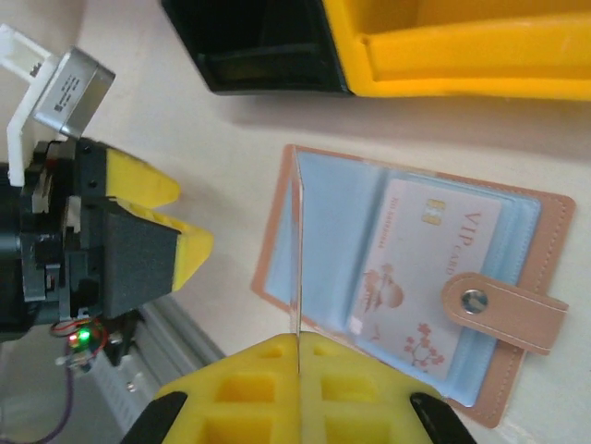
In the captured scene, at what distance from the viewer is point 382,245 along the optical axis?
19.0 cm

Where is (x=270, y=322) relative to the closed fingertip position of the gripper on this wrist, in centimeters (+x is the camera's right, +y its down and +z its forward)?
(-1.8, 3.5, 15.5)

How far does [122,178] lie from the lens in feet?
0.922

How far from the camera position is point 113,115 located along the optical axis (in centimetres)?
43.3

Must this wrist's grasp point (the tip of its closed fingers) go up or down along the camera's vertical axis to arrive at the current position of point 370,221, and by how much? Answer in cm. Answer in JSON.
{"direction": "up", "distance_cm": 3.4}

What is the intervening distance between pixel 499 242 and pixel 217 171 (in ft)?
0.696

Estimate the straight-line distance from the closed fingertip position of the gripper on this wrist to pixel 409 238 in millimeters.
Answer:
107

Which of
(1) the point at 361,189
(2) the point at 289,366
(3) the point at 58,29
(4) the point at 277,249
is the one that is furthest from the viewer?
(3) the point at 58,29

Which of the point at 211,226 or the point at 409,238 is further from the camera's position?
the point at 211,226

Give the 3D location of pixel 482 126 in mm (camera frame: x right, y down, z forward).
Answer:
(89, -45, 169)

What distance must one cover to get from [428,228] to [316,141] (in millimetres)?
93

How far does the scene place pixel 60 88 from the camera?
0.585 ft

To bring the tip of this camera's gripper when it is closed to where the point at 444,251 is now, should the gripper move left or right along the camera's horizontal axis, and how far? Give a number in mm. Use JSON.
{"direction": "right", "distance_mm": 70}

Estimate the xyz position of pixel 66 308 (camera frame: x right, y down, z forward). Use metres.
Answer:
(-0.115, 0.044, 0.182)

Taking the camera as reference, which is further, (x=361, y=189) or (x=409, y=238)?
(x=361, y=189)

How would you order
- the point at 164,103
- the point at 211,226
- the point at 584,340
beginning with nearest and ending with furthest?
the point at 584,340 → the point at 211,226 → the point at 164,103

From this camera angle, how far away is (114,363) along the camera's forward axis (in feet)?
1.241

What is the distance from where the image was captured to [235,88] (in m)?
0.238

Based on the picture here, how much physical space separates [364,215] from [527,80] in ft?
0.316

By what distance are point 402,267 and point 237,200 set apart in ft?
0.465

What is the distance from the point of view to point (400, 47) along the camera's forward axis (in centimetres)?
15.1

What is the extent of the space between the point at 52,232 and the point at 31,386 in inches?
21.09

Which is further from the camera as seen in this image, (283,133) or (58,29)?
(58,29)

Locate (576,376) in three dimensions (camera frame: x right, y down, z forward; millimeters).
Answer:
(111, 61, 142)

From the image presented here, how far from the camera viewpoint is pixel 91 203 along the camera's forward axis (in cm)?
17.6

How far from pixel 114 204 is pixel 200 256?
2.21 inches

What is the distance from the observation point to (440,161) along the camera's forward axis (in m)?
0.181
